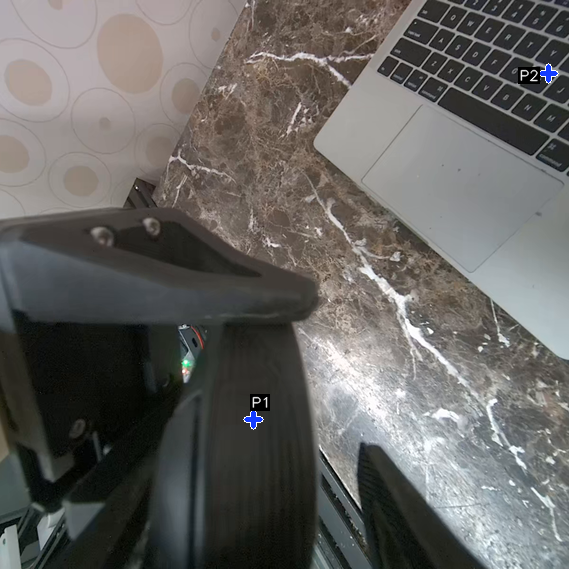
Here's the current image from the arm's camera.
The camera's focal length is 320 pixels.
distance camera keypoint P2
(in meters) 0.246
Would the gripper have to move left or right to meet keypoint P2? right
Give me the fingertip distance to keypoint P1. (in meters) 0.038
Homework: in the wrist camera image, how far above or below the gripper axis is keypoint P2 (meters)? up: 0.113
